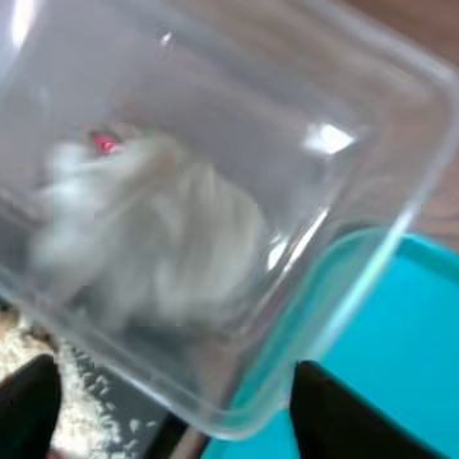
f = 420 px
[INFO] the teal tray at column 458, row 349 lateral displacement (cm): right: 18.1
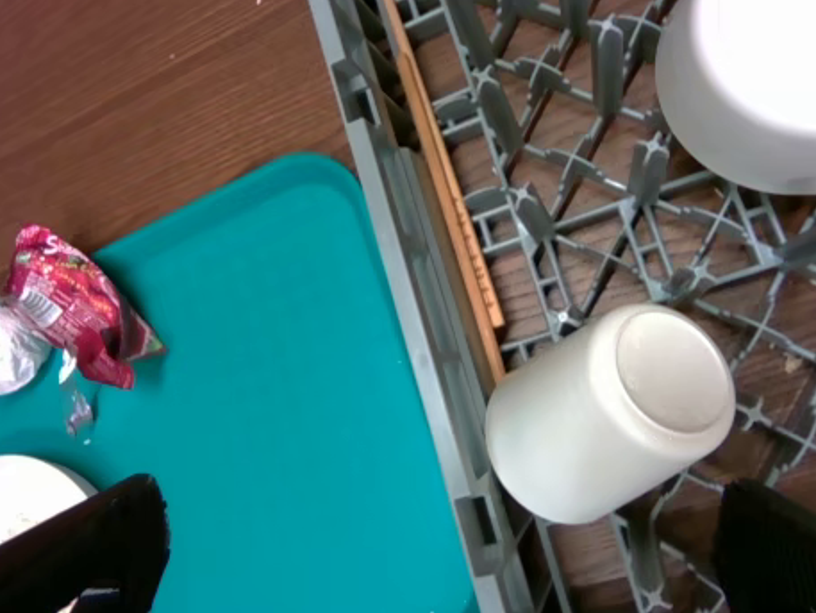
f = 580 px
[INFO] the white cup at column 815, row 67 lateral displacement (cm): right: 13.3
